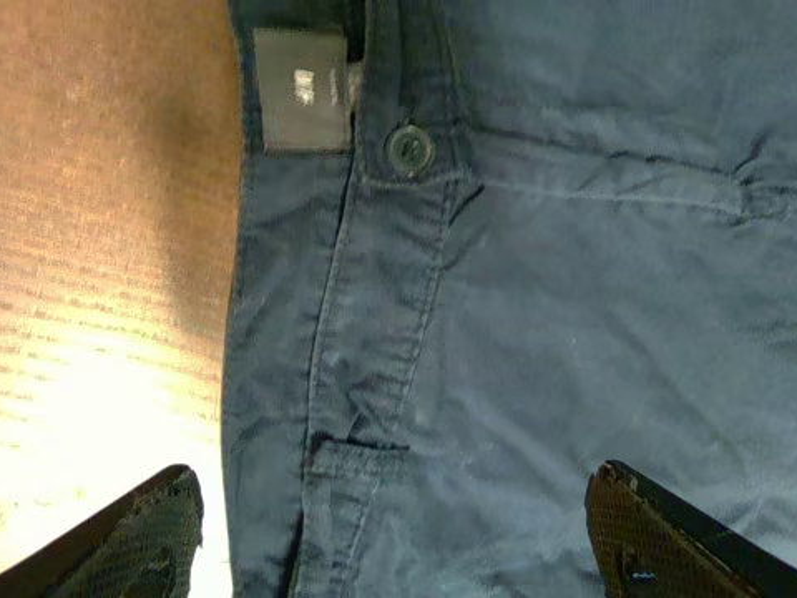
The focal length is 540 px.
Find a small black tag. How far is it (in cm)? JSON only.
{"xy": [301, 57], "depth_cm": 18.5}
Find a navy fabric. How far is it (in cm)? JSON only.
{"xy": [522, 314], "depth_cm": 23.1}
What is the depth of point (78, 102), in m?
0.17
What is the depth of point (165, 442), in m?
0.19
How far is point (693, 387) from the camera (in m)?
0.27
